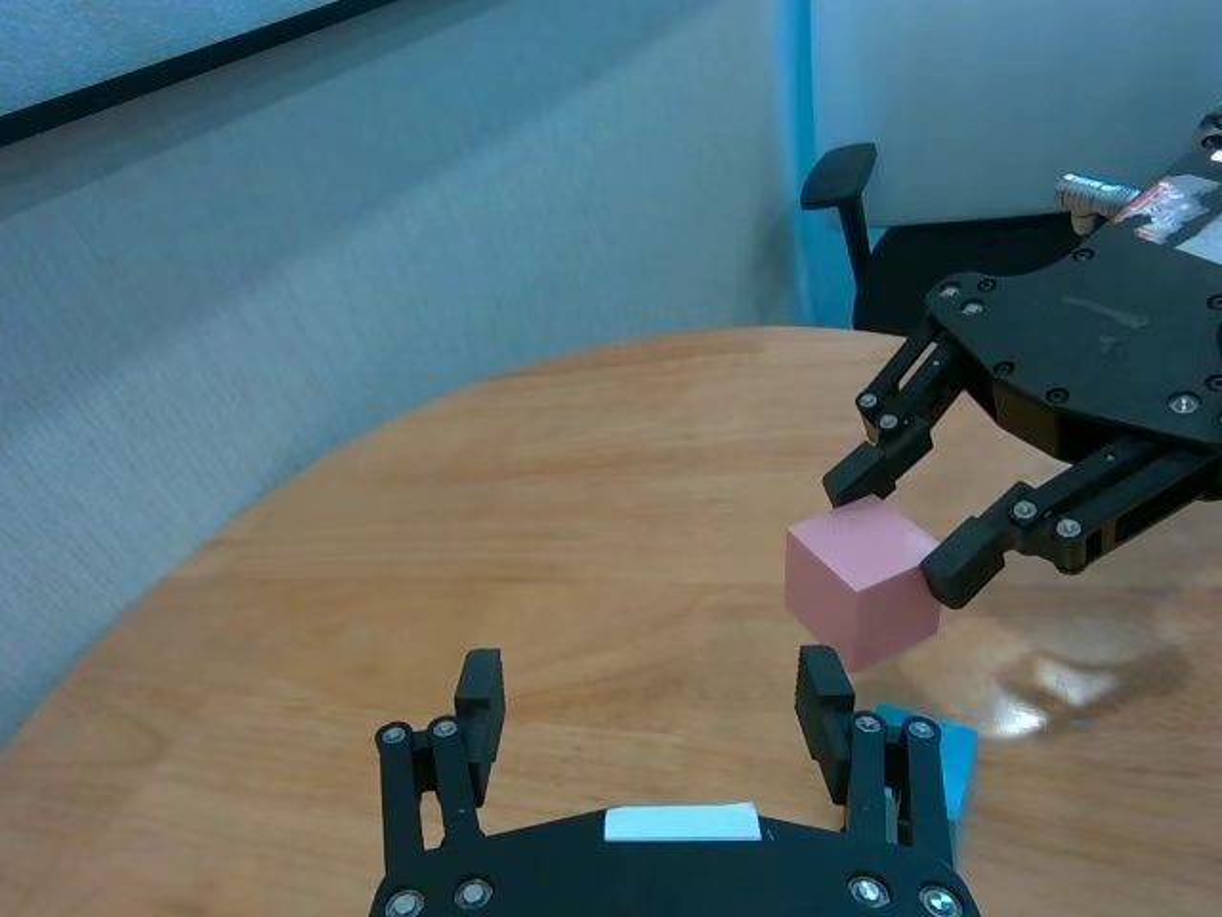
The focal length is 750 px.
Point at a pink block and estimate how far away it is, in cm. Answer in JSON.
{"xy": [854, 583], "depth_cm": 18.6}
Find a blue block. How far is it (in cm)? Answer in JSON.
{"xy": [961, 744], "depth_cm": 22.2}
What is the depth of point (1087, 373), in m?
0.187
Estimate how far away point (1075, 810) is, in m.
0.225
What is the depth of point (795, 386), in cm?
43.8
